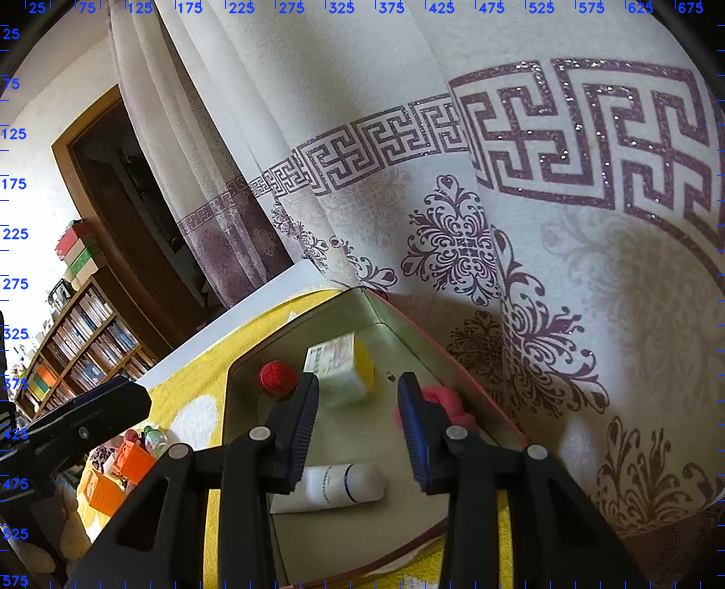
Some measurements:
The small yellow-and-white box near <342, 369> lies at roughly 8.5 inches from the camera.
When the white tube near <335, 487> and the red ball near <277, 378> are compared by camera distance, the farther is the red ball.
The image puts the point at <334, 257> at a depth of 16.7 inches.
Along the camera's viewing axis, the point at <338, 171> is 8.0 inches out.
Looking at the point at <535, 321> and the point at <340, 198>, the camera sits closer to the point at <535, 321>.
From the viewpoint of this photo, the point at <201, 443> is 11.2 inches away.
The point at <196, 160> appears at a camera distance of 22.9 inches.
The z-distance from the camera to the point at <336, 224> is 9.6 inches.
